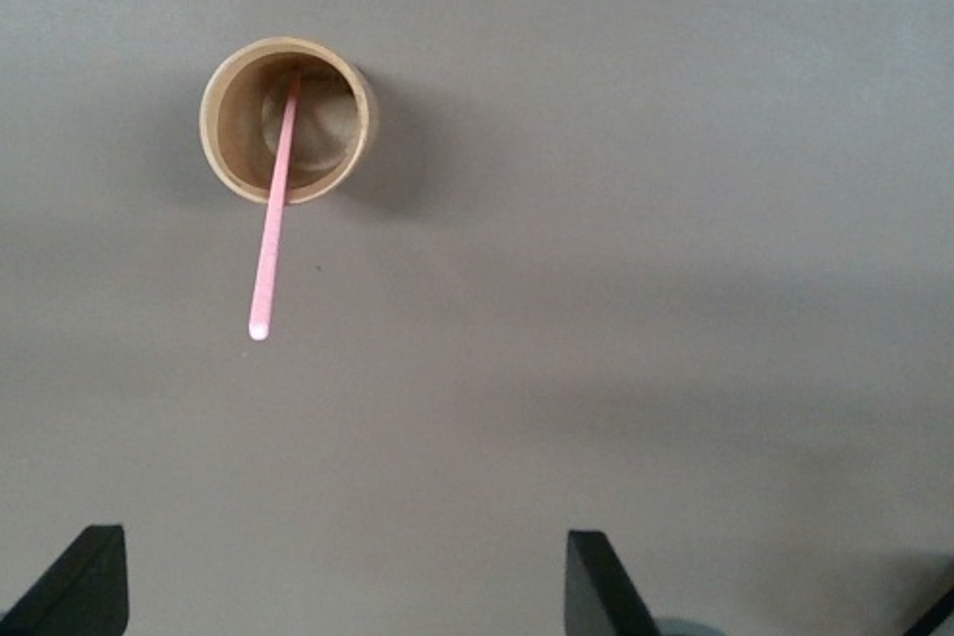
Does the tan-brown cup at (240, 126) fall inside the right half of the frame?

no

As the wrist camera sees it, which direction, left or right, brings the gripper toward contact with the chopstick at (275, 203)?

left

